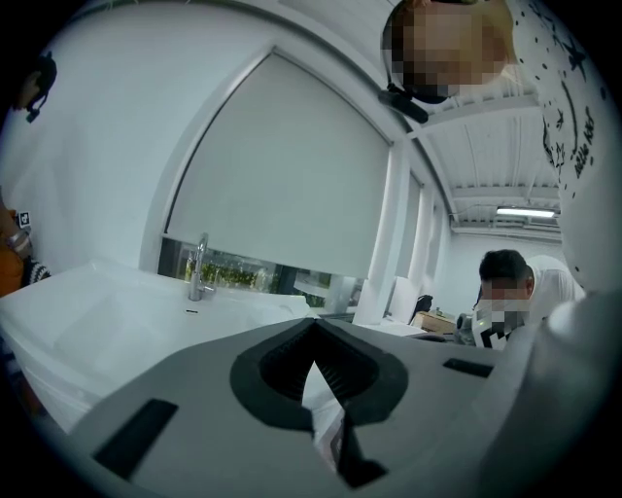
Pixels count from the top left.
Tell me the distance from the camera to the spot at (354, 299). No need to be exact. 1.71 m
Can you tell if the spot at (347, 231) is more than 2.8 m away from the camera? Answer yes or no. no
Distance of the spot at (327, 157) from the lens? No need to be exact. 0.97 m
